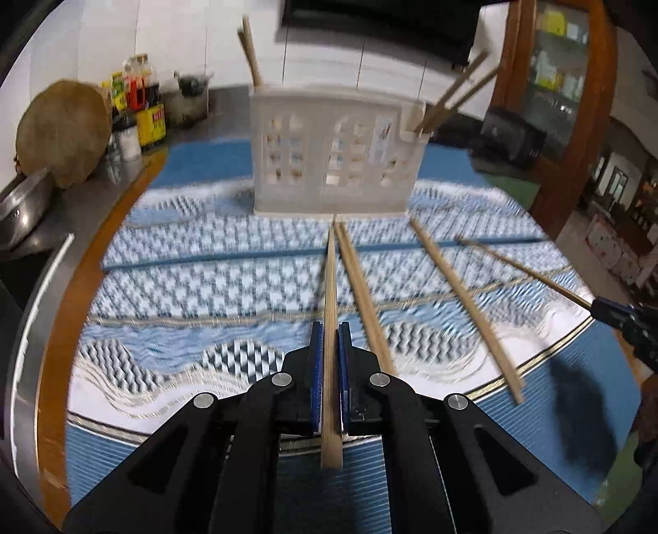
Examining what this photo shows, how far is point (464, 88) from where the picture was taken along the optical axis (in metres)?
0.981

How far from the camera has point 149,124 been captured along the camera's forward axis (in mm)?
479

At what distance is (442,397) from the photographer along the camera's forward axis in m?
0.156

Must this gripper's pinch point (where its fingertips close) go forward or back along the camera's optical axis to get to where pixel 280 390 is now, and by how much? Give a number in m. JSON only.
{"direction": "back", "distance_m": 0.058}

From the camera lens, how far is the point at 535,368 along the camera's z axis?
0.561 ft

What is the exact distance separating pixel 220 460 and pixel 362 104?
25.9cm

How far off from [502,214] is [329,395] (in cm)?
43.3

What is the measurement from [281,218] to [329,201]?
5.7 cm

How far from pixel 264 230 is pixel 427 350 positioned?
19.7cm

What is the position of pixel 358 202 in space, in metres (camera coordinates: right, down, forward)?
(0.030, -0.072, 0.282)

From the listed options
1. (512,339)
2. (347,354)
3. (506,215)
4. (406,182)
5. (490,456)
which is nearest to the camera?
(490,456)

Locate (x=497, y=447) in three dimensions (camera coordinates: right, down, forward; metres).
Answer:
(0.043, 0.048, 0.043)

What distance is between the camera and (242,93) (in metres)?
0.807

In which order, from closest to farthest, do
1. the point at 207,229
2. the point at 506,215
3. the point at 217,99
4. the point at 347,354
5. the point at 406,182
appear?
the point at 347,354
the point at 207,229
the point at 406,182
the point at 506,215
the point at 217,99

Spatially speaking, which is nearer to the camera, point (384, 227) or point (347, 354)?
point (347, 354)

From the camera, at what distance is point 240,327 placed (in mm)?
181

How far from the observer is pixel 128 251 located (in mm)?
213

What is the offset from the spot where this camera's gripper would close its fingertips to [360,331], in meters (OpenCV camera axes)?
(0.022, 0.016, 0.060)

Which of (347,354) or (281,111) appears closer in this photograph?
(347,354)

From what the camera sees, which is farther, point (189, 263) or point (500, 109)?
point (500, 109)

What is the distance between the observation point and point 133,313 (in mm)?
170

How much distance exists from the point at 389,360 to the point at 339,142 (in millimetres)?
199

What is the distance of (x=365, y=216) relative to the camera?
0.974 ft

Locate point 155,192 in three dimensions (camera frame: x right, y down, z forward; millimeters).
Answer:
(-267, -111, 305)

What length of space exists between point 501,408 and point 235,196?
0.370 metres

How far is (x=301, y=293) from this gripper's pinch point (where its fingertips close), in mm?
86

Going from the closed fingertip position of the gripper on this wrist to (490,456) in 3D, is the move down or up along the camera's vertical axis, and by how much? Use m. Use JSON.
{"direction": "down", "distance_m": 0.017}
